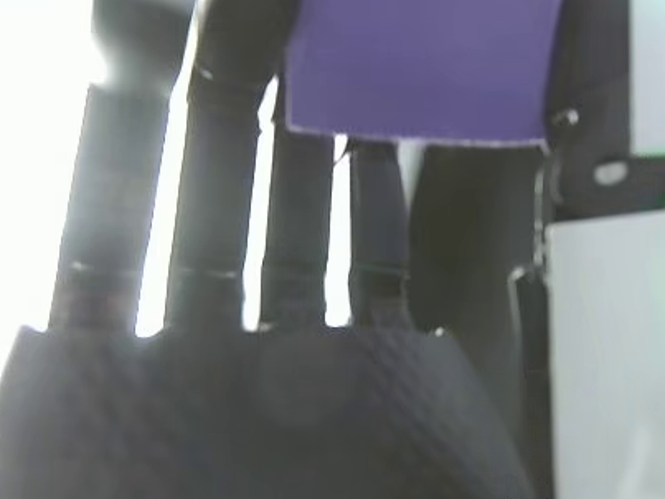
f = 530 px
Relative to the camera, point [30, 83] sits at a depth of 31.9 centimeters.
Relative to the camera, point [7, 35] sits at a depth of 30.4 centimeters.
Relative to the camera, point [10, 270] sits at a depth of 33.4 centimeters.
